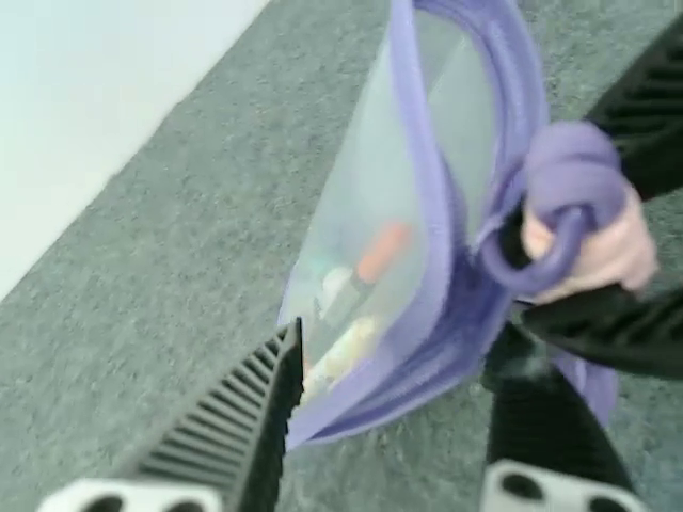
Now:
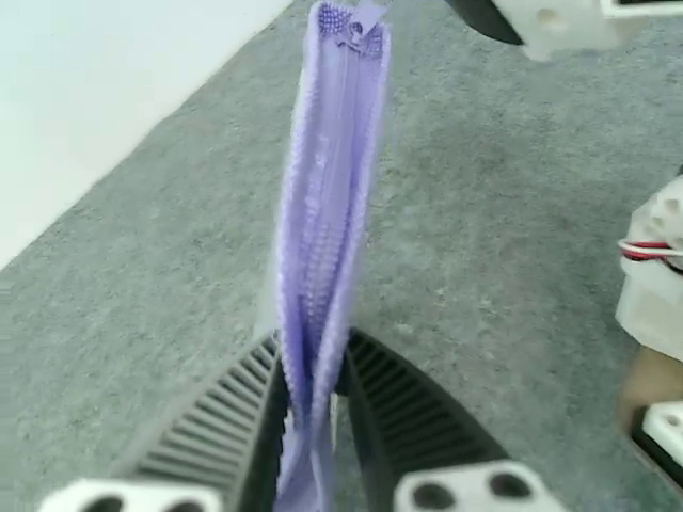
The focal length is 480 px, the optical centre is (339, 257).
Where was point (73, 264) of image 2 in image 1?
[95, 268]
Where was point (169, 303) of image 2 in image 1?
[196, 313]
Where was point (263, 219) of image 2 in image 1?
[291, 215]
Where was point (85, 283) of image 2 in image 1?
[109, 290]
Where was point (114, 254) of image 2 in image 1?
[137, 257]
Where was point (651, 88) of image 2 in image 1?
out of view
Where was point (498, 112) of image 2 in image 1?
[555, 80]
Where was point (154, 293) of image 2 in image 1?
[180, 302]
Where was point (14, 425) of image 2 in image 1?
[45, 448]
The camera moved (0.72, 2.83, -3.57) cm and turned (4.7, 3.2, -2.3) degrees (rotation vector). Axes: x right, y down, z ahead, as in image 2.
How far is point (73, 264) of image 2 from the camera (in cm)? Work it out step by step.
Same point in image 1: (95, 268)
Lens distortion: small
With the camera's turn undone = (95, 268) rotated by (-4.7, -3.2, 2.3) degrees = (58, 298)
Disparity in y = 298 - 264 = 34 px
Pixels from centre = 298 - 257 = 41 px
Depth = (focal length * move down - pixels from centre * move ahead) / disparity = (480 * 2.83 - 41 * (-3.57)) / 34 = (1358.4 - (-146.37)) / 34 = 1504.77 / 34 = 44.3 cm
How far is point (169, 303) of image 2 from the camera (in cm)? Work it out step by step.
Same point in image 1: (196, 313)
Lens distortion: small
With the camera's turn undone = (196, 313) rotated by (-4.7, -3.2, 2.3) degrees = (161, 348)
Disparity in y = 348 - 303 = 45 px
Pixels from centre = 348 - 257 = 91 px
Depth = (focal length * move down - pixels from centre * move ahead) / disparity = (480 * 2.83 - 91 * (-3.57)) / 45 = (1358.4 - (-324.87)) / 45 = 1683.27 / 45 = 37.4 cm
